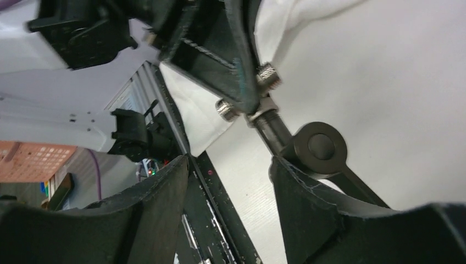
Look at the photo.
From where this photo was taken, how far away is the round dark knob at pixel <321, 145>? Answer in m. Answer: 0.132
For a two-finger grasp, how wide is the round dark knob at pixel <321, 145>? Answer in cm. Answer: 1.5
